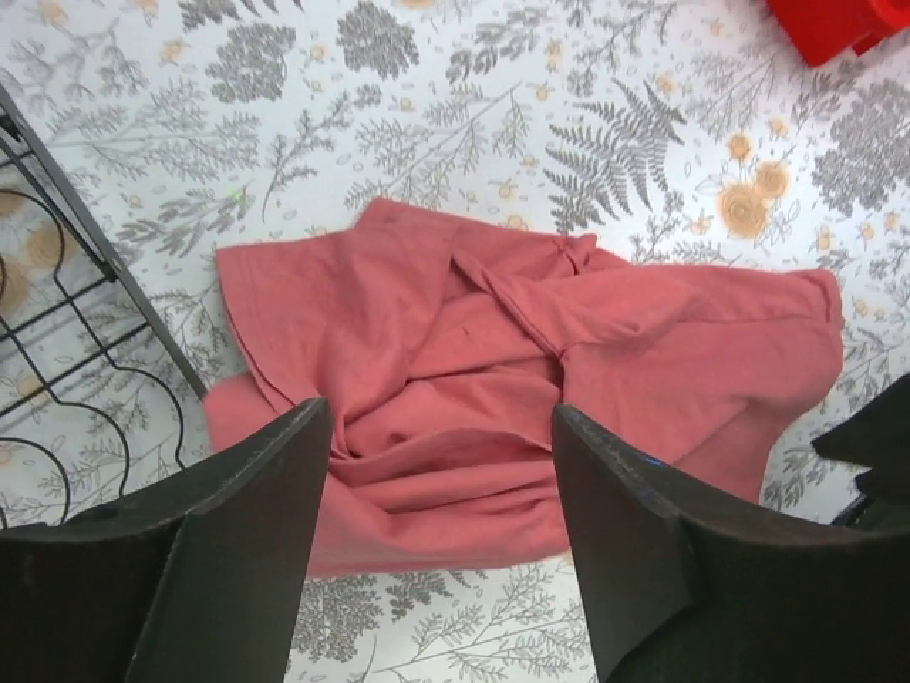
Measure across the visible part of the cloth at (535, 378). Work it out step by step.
Physical size: about 42.4 cm
Edge pixels: (207, 395), (841, 363)
Size in pixels = sqrt((841 - 207)^2 + (395 - 363)^2) = 635 px
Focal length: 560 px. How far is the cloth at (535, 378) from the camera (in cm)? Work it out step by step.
Depth = focal length * physical size / size in pixels = 560 * 42.4 / 635 = 37.4 cm
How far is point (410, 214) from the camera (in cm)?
37.5
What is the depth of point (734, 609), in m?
0.06
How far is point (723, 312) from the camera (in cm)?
41.6
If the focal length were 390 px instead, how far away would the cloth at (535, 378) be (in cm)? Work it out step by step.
Depth = focal length * physical size / size in pixels = 390 * 42.4 / 635 = 26.0 cm
